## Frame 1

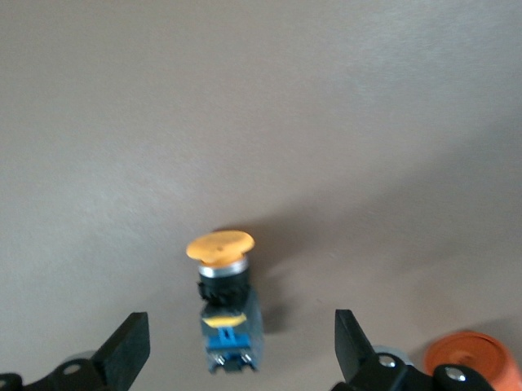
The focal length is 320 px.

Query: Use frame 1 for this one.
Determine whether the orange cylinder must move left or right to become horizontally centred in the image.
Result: Left
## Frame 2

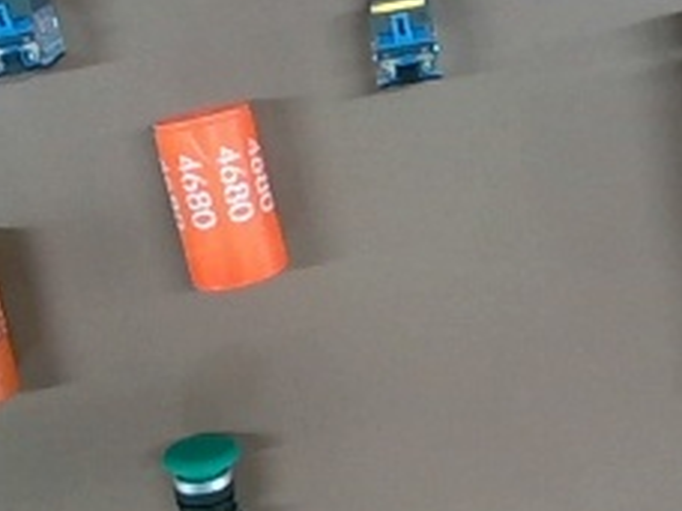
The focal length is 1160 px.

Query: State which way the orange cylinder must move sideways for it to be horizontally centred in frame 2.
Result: Right
